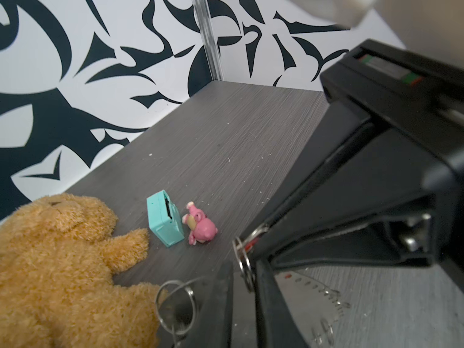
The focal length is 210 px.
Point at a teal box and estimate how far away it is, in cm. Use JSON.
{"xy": [164, 218], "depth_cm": 29.4}
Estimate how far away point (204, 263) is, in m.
0.298
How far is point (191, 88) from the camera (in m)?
0.763
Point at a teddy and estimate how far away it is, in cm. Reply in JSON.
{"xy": [43, 295], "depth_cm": 22.0}
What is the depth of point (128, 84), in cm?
58.1
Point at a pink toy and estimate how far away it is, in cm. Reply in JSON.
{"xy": [202, 228], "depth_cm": 30.5}
